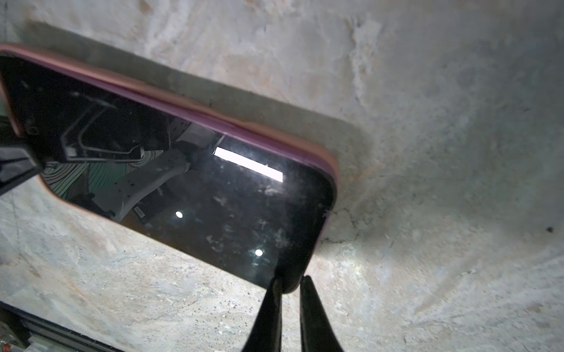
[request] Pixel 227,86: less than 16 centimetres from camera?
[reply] Yes
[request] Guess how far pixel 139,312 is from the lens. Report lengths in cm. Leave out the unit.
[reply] 17.7
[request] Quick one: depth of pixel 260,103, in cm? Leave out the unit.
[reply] 7.8
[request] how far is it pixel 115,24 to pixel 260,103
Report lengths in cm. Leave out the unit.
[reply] 6.2
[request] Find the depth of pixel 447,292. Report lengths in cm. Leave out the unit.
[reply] 10.1
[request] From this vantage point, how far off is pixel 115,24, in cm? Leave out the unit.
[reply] 7.6
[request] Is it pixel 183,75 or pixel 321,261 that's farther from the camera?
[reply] pixel 321,261
